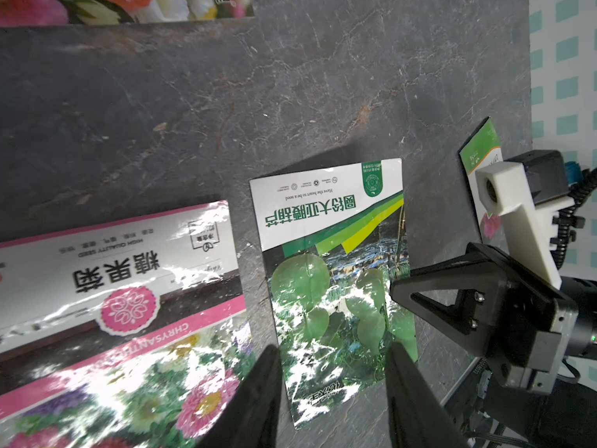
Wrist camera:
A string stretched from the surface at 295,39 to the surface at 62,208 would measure 0.162 m.
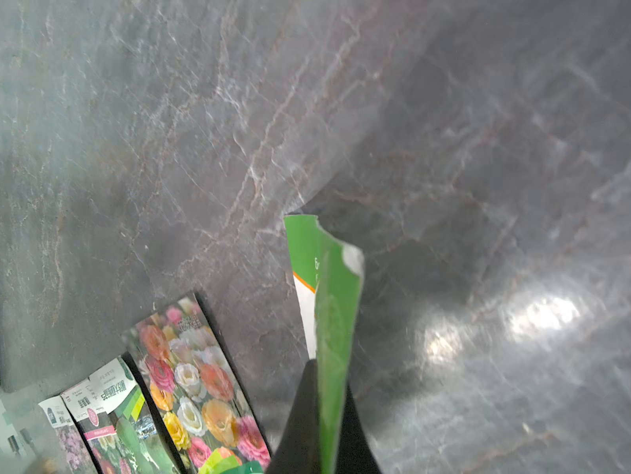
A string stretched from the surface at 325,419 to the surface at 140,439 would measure 0.323 m.
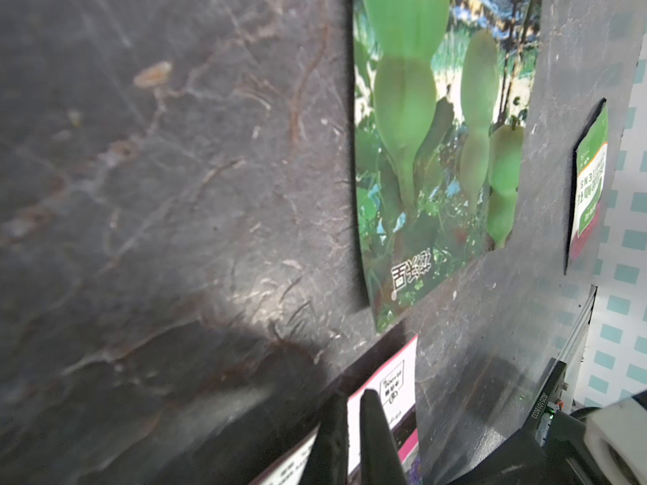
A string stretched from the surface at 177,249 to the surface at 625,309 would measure 0.729 m.
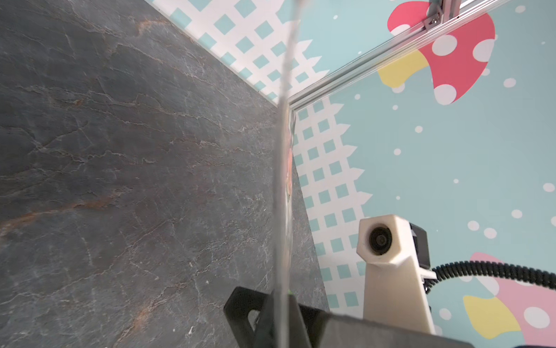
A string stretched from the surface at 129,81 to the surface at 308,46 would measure 0.410 m.
